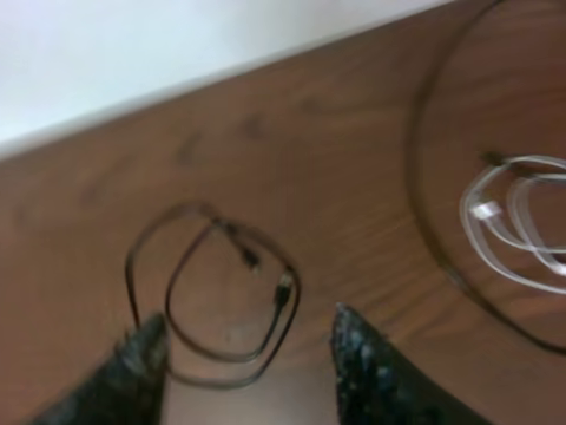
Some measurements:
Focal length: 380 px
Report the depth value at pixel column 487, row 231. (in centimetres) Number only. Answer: 40.5
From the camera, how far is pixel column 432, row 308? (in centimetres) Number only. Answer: 39.7
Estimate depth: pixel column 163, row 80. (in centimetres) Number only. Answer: 45.8
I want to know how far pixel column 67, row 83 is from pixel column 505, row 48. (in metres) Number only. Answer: 0.490
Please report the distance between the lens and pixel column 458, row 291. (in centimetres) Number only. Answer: 39.7
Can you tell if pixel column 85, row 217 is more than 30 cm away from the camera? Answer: Yes.
